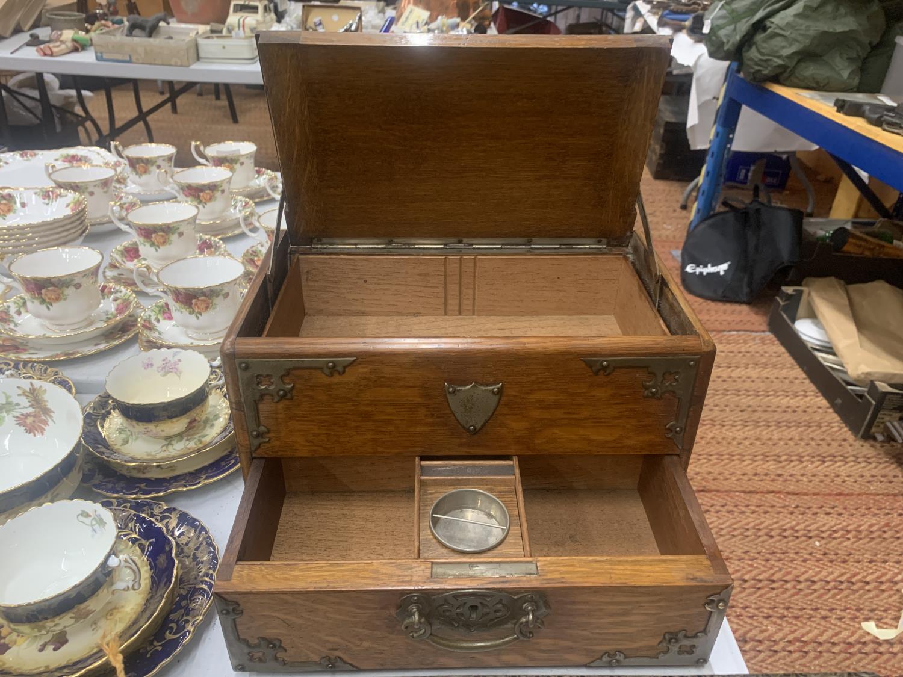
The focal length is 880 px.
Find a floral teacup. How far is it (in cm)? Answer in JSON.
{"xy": [162, 390], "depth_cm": 76.1}
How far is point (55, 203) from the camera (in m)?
1.029
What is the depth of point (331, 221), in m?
0.858
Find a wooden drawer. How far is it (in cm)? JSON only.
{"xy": [458, 606], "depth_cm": 59.6}
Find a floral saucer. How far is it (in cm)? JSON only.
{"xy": [153, 485], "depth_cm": 69.6}
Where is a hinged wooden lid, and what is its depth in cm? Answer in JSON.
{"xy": [460, 132], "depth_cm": 81.2}
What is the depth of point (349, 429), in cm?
69.3
